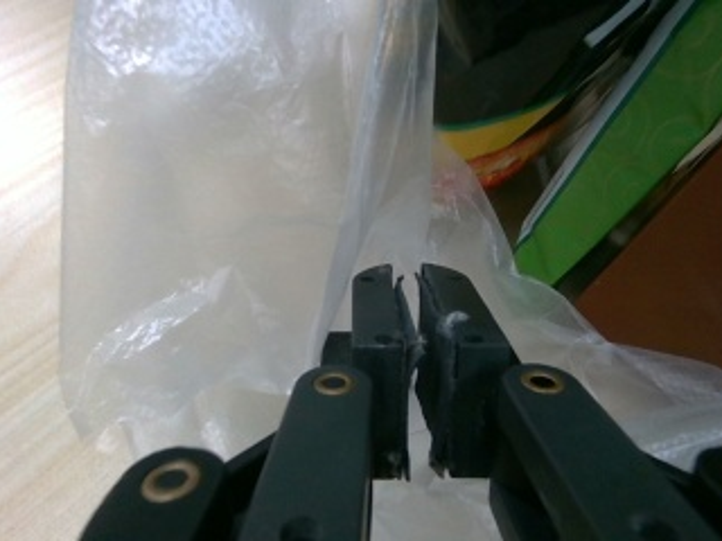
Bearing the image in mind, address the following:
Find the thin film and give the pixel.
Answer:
(229,170)

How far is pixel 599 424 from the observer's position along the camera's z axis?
60 mm

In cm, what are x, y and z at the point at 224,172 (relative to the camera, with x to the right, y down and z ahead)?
(-5.8, -4.2, 21.0)

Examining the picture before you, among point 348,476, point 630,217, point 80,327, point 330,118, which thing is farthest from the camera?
point 330,118

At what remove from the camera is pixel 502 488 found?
73 mm

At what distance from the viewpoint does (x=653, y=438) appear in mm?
133

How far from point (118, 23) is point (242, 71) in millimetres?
71

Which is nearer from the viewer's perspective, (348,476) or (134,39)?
(348,476)

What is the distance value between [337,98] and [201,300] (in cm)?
11.2

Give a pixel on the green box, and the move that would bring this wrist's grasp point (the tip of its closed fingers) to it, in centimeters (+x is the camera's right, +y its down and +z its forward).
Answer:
[655, 125], offset (5.2, -3.9, -1.0)

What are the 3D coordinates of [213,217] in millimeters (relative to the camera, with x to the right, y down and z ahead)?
(-59, -21, 198)

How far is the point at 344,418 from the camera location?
64 mm

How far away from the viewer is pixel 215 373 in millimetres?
164

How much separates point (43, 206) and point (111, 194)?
0.03 metres

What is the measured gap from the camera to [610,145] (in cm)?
11.8

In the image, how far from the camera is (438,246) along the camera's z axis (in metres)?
0.18

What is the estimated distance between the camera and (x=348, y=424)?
2.45 inches

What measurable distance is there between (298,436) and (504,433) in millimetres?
32

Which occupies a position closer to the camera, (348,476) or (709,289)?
(348,476)
